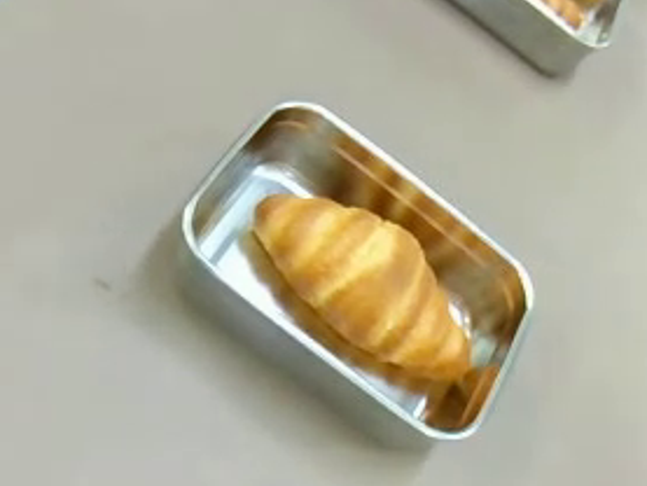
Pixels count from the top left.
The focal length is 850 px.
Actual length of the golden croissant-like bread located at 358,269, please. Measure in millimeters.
About 138 mm, I think.

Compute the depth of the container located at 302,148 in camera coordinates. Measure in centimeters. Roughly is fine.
47 cm.

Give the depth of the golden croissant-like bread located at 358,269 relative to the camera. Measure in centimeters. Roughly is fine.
It's about 44 cm away.

